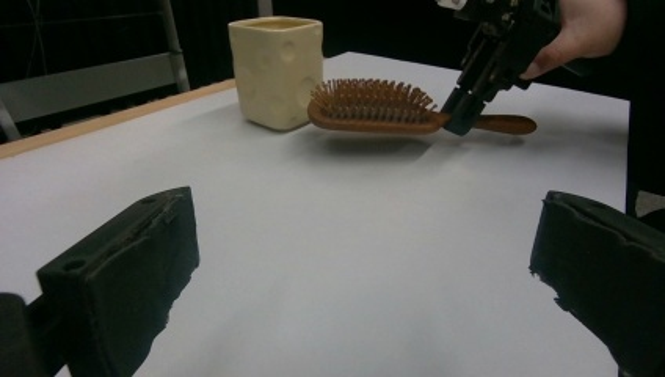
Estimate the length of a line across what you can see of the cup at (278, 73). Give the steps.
Real span ≈ 9.8 cm
Opposite edges: (234, 73), (322, 73)
Span in pixels = 322 − 234 = 88 px
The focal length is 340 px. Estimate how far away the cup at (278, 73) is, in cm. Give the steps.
Depth = focal length × real span / span in pixels = 340 × 9.8 / 88 = 37.9 cm
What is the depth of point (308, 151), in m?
0.358
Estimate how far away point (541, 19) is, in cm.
27.9
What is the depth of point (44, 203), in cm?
27.7
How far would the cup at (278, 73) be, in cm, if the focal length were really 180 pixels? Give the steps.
Depth = focal length × real span / span in pixels = 180 × 9.8 / 88 = 20.0 cm
